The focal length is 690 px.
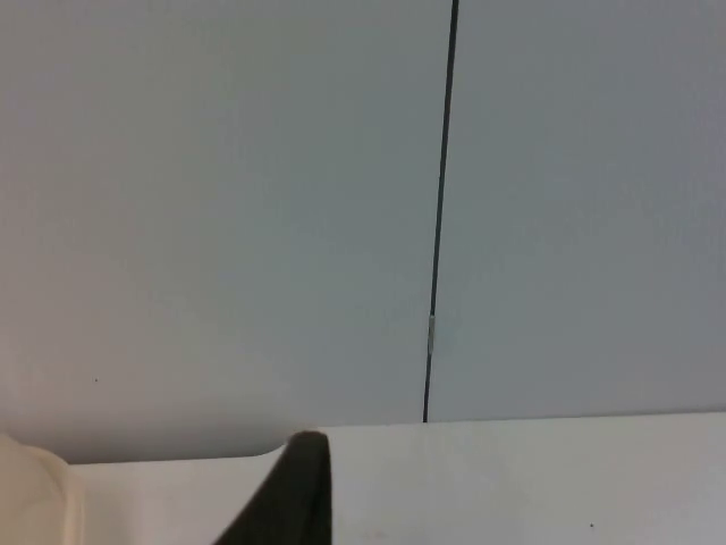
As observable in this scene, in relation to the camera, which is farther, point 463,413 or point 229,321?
point 463,413

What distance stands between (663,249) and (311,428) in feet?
1.14

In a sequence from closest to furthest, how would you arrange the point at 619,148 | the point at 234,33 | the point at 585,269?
the point at 234,33, the point at 619,148, the point at 585,269

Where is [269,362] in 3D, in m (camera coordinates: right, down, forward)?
(-0.079, 0.061, 0.594)

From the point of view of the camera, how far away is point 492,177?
0.47m

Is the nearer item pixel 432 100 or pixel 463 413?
pixel 432 100

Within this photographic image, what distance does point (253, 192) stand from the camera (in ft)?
1.54

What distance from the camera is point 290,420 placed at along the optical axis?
2.140 feet

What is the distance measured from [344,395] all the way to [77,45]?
1.188 feet

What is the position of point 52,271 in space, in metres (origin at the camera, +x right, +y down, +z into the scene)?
(-0.227, -0.015, 0.513)

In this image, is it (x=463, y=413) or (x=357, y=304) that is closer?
(x=357, y=304)

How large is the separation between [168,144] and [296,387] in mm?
261

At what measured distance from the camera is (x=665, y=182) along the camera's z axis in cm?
48.0

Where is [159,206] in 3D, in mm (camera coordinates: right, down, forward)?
(-139, -59, 476)

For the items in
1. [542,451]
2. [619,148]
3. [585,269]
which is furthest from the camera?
[542,451]

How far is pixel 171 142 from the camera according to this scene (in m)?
0.44

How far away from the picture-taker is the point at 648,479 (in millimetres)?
615

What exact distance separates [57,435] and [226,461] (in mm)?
161

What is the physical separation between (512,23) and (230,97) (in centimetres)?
17.0

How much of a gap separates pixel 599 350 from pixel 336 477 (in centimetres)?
25.7

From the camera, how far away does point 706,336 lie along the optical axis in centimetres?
59.6

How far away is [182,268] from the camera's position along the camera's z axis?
51.6 cm

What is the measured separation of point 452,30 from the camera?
0.40m
